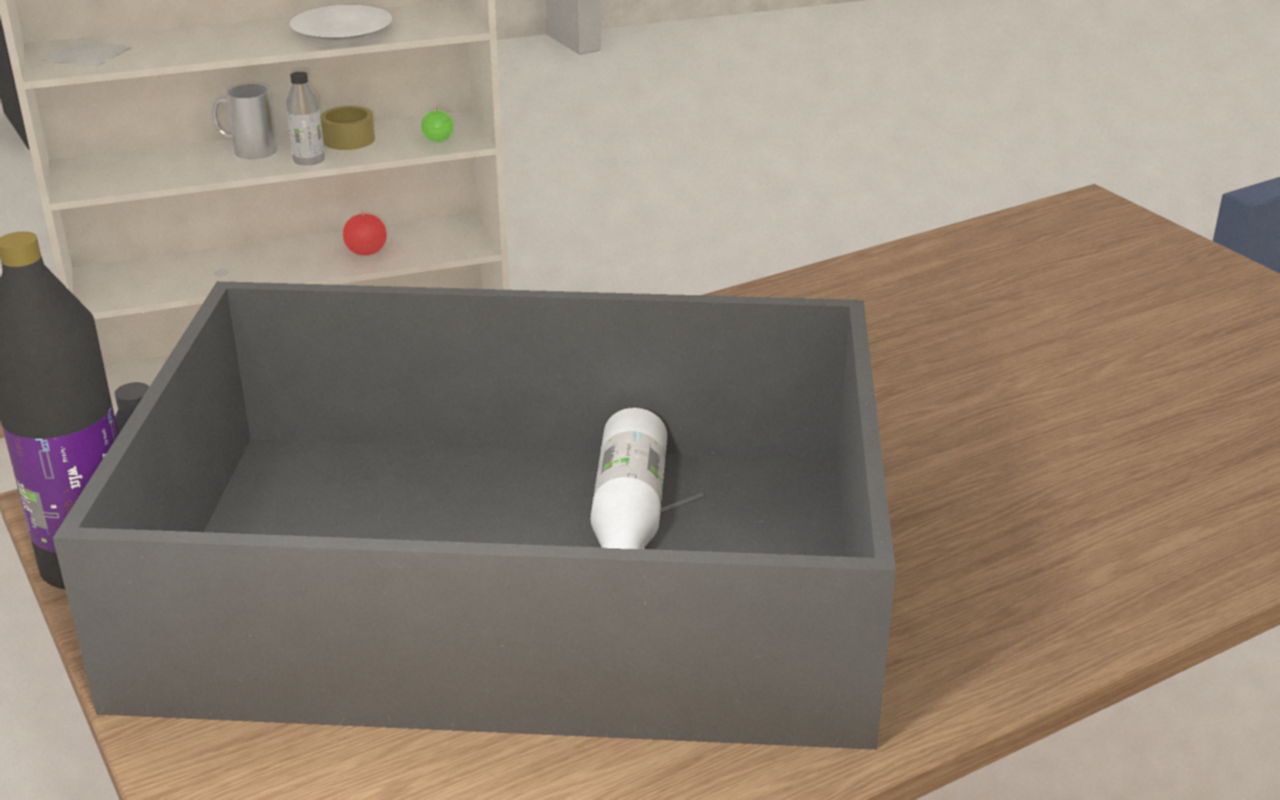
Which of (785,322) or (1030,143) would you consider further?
(1030,143)

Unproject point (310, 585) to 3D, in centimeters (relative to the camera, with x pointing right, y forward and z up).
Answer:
(-23.8, 113.4, -13.4)

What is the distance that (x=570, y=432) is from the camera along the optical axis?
1.513 metres

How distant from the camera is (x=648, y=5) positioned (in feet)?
15.711

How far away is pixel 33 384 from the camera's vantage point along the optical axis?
1.239 meters

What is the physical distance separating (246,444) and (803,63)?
3263 mm

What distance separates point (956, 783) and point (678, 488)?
2.848 ft

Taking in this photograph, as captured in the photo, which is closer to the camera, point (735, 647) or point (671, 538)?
point (735, 647)

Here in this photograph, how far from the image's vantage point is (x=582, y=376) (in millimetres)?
1479

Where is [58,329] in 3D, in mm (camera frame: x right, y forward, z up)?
(-456, 1234, 55)

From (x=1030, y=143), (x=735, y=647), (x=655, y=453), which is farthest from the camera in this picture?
(x=1030, y=143)

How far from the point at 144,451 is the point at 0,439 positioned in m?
1.748

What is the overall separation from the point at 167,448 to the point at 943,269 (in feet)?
3.116

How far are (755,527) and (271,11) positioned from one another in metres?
1.772

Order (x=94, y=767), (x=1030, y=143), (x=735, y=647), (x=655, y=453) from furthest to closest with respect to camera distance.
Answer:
(x=1030, y=143) → (x=94, y=767) → (x=655, y=453) → (x=735, y=647)

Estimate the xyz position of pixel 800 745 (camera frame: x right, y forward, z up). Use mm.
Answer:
(121, 1185, -261)

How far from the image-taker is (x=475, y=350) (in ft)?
4.830

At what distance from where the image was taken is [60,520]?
1.308 m

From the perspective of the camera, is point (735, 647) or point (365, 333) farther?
point (365, 333)

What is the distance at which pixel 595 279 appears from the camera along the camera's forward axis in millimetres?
3368

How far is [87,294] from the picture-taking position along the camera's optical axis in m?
2.830

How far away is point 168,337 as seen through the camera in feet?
10.013

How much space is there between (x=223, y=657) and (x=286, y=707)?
0.208 ft
